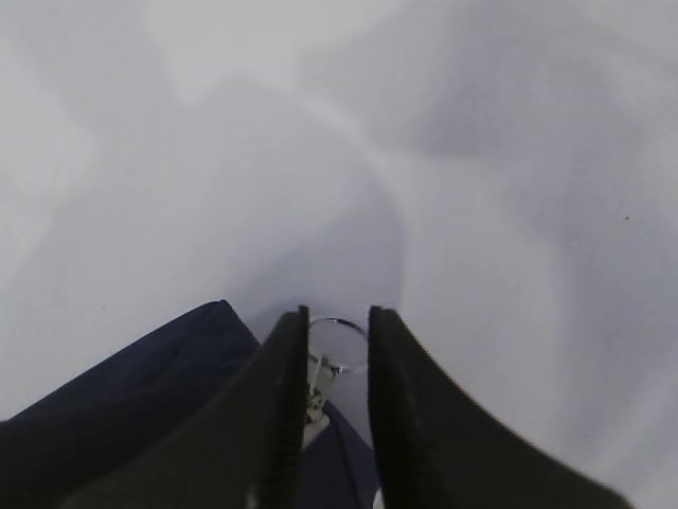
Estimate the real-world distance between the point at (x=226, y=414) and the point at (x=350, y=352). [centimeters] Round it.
21 cm

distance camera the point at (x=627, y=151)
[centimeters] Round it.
26 cm

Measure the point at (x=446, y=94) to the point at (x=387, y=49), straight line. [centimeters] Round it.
5 cm

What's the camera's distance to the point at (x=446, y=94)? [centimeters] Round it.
30 cm

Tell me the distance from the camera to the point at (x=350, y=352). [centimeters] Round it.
28 cm

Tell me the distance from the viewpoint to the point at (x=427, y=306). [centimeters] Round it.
27 cm

